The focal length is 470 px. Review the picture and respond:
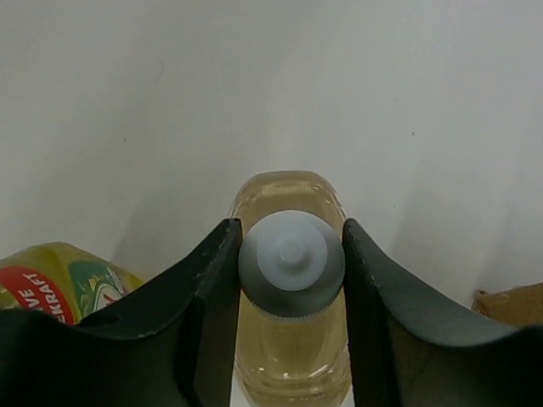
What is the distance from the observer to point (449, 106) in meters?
0.356

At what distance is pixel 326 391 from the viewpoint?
0.166 metres

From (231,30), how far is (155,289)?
12.87 inches

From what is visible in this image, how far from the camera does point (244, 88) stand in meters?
0.362

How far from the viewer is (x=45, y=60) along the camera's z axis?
0.373 meters

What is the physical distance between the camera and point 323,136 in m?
0.350

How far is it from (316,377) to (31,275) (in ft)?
0.346

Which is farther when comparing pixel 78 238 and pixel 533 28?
pixel 533 28

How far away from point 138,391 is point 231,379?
68mm

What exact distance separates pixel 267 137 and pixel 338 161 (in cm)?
5.6

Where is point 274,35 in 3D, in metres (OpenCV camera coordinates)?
(0.002, -0.138, 0.376)

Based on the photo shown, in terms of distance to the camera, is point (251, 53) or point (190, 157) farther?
point (251, 53)

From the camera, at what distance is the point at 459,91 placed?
1.179 feet

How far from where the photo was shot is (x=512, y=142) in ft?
1.138

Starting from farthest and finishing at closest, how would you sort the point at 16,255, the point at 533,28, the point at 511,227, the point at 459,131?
the point at 533,28 → the point at 459,131 → the point at 511,227 → the point at 16,255

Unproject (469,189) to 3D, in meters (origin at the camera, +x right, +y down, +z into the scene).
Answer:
(0.144, -0.011, 0.337)

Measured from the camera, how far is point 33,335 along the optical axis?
0.040 m

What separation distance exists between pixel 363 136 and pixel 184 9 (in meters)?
0.185

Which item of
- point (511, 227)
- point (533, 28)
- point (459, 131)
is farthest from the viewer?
point (533, 28)

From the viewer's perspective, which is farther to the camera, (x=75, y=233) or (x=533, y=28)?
(x=533, y=28)

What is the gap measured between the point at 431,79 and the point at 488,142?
6.6cm

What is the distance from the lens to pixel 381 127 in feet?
1.152

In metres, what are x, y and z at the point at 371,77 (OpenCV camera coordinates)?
(0.080, -0.100, 0.364)
